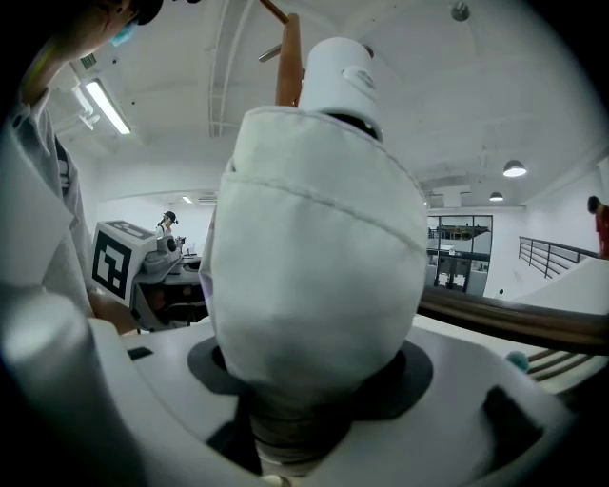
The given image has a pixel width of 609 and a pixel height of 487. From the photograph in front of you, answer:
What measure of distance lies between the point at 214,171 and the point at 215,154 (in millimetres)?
419

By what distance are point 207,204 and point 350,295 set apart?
6.223 m

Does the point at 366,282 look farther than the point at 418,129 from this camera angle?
No

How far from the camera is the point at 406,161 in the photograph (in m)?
3.346

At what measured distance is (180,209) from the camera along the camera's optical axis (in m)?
4.276

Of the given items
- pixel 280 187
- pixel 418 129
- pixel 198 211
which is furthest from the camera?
pixel 198 211

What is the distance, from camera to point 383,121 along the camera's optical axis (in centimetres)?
230.8

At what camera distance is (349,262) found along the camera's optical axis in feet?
0.162

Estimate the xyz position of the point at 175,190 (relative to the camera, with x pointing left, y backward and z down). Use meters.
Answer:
(3.216, -2.708, -1.292)

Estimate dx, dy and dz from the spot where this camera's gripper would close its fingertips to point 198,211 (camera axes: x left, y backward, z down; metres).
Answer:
(4.052, -4.518, -1.239)

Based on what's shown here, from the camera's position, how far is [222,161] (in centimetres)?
293.2

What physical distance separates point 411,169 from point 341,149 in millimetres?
5410

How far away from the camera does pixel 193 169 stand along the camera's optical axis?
272.2 cm

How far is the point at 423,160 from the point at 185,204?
26.296ft

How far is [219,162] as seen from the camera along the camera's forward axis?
114.77 inches

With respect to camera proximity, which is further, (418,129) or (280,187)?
(418,129)

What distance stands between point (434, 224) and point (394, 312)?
732.3 cm

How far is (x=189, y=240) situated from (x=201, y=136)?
3.713m

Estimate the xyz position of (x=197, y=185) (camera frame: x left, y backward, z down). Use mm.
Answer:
(2679, -2914, -1434)

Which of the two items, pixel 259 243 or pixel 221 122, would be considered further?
pixel 221 122

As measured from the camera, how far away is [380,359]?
0.176ft

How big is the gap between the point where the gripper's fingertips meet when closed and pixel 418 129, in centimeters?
415.1

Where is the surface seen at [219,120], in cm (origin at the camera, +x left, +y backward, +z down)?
(177.8, -214.3, -252.0)

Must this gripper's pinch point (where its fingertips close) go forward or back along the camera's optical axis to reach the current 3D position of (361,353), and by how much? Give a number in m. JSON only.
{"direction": "back", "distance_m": 0.055}

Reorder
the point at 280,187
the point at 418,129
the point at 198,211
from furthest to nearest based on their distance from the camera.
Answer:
the point at 198,211, the point at 418,129, the point at 280,187

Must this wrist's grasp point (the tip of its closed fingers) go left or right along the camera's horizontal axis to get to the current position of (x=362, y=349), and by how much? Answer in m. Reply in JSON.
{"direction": "right", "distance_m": 0.031}

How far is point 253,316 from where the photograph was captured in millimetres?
47
